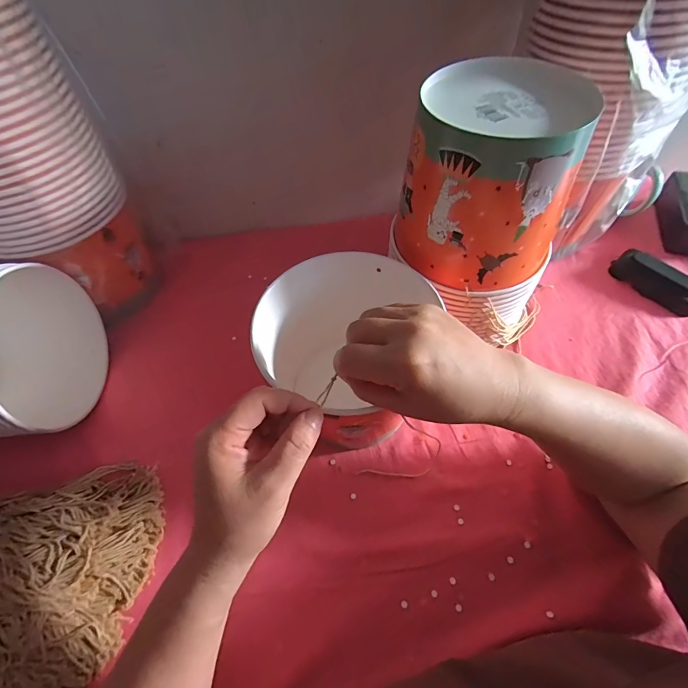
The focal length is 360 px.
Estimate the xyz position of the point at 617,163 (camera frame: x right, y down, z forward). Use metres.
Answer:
(0.285, -0.188, 0.380)

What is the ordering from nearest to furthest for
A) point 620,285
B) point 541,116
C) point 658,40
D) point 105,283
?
point 541,116 → point 658,40 → point 105,283 → point 620,285

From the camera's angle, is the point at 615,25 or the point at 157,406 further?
the point at 157,406

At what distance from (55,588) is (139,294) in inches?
12.73

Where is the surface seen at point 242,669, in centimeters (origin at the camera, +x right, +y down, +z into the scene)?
(-8.0, 25.4, 28.5)

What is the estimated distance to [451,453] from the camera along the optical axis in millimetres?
372

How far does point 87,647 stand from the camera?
0.289m

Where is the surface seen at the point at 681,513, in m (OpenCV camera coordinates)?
(0.236, 0.119, 0.255)

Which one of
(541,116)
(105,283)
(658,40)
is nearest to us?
(541,116)

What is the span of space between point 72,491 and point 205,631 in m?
0.222

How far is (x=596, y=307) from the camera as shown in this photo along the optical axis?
465 millimetres

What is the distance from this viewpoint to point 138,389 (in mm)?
446

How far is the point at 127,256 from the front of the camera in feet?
1.480

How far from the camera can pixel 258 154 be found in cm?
49.5

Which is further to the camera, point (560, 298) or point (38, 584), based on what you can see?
point (560, 298)

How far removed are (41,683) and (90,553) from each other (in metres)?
0.087

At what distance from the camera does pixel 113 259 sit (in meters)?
0.430

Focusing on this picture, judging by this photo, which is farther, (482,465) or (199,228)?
(199,228)

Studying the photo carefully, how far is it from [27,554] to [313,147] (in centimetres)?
52.0

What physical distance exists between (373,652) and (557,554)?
0.579 feet

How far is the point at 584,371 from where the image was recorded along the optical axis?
419 mm

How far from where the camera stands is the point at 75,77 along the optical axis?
375mm

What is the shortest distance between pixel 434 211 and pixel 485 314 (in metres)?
0.119
